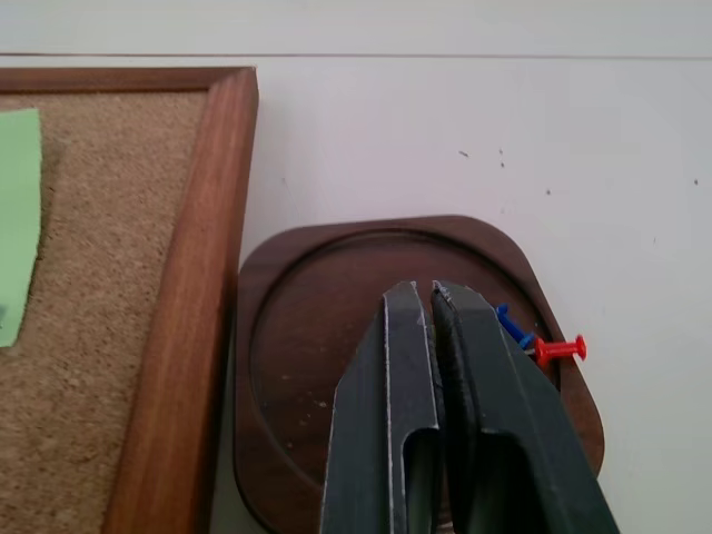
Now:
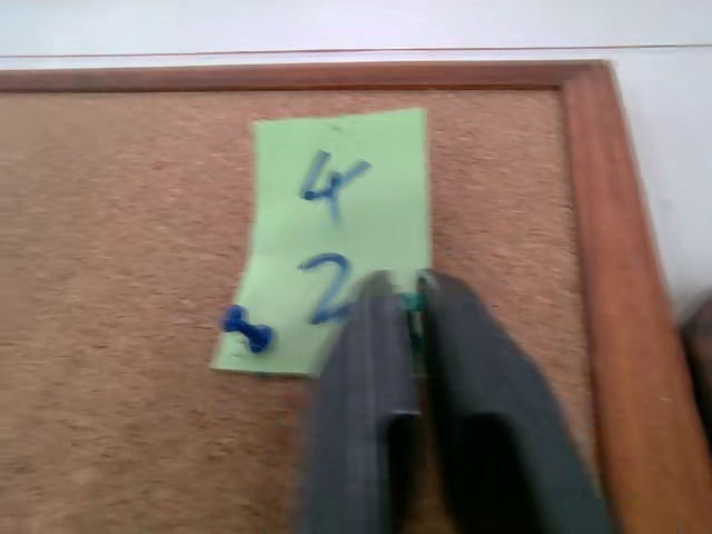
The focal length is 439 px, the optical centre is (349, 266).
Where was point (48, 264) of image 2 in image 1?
out of view
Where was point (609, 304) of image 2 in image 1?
[181, 260]
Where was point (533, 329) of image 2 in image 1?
[123, 288]
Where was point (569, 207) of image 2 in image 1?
[181, 188]
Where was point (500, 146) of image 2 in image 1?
[144, 141]
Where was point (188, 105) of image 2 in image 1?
out of view
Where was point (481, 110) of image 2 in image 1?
[138, 111]
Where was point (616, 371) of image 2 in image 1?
[169, 308]
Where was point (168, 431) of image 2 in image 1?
out of view
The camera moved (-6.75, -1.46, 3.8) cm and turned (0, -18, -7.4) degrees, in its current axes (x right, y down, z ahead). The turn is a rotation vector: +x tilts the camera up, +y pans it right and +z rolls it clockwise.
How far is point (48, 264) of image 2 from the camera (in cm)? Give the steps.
Match in image 1: out of view, so can't triangulate
Depth ~ 13.9 cm
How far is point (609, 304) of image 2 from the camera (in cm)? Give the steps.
Match in image 1: (181, 260)
Lens distortion: small
Corrected for the turn = (181, 260) rotated by (0, 18, 7.4) degrees = (328, 249)
Parallax in x = 328 - 609 = -281 px
Pixels from centre = 328 - 349 = -21 px
Depth = (focal length * move right - pixels from centre * move ahead) / parallax = (439 * (-6.75) - (-21) * 3.8) / (-281) = (-2963.25 - (-79.8)) / (-281) = -2883.45 / (-281) = 10.3 cm
